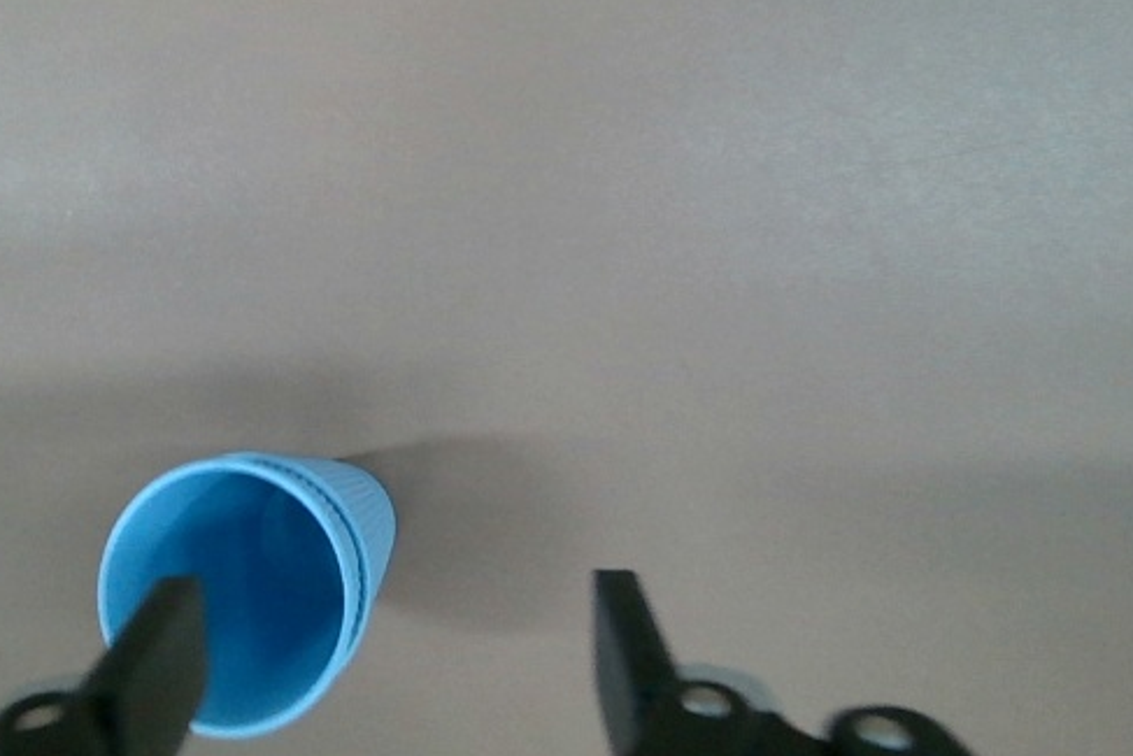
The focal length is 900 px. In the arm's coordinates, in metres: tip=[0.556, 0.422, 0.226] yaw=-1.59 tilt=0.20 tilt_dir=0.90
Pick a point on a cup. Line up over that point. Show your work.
Cup: pixel (282, 536)
Going straight down, the gripper lands at: (511, 418)
Offset right in the image ≈ -0.089 m
Offset up in the image ≈ -0.042 m
Image right, in the arm's axes = (cos(yaw), sin(yaw)) = (cos(-1.59), sin(-1.59)) = (-0.019, -1.000)
Image up, in the arm's axes = (-sin(yaw), cos(yaw)) = (1.000, -0.019)
Move = offset right × image right + offset up × image up = -0.089 × (-0.019, -1.000) + (-0.042) × (1.000, -0.019) = (-0.040, 0.090) m
Target = tip + move = (0.556, 0.422) + (-0.040, 0.090) = (0.516, 0.512) m
Distance to move = √((-0.040)² + 0.090²) = 0.098 m
Lined up before the move (within 0.02 m)? 0.098 ≥ 0.02, so no
